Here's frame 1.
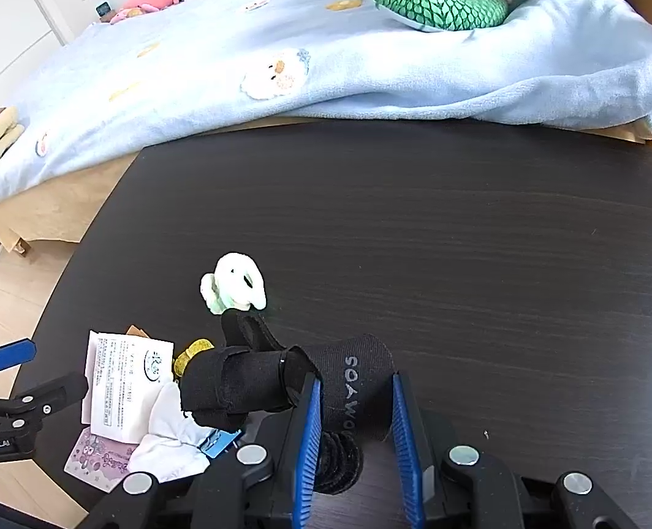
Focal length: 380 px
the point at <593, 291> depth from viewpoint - 187 mm
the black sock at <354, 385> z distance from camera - 118 mm
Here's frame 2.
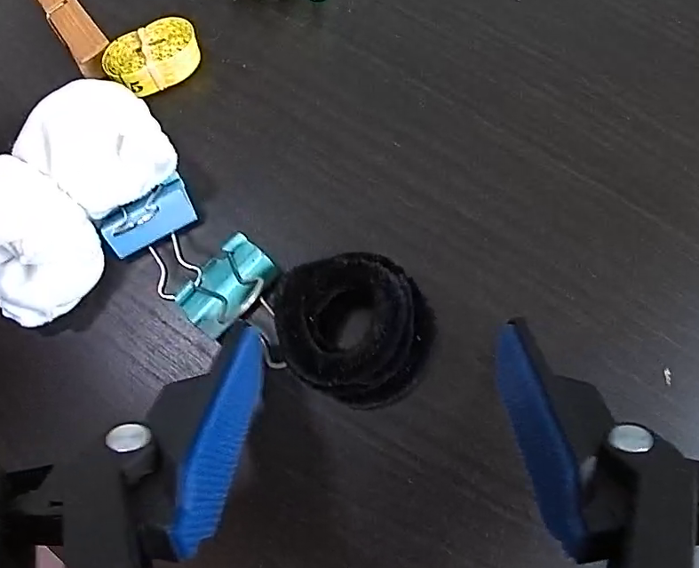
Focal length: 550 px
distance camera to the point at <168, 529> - 71 mm
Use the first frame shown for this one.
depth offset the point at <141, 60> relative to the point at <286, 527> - 652 mm
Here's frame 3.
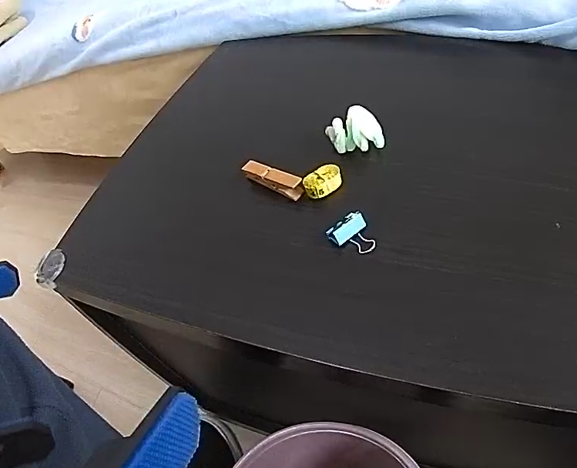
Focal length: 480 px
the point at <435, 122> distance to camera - 391 mm
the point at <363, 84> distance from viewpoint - 459 mm
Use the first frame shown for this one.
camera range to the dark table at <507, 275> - 212 mm
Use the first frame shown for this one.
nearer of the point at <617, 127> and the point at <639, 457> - The point at <639, 457>
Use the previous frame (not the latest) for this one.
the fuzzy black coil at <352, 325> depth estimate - 137 mm
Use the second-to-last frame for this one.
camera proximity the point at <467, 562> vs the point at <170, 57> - The point at <467, 562>
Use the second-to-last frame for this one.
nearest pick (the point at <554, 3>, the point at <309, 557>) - The point at <309, 557>
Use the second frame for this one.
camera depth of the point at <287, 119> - 154 mm
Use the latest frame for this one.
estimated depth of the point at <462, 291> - 281 mm
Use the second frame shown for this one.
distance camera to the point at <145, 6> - 169 mm
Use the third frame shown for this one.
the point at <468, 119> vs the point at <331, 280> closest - The point at <331, 280>
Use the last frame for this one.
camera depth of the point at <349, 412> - 445 mm
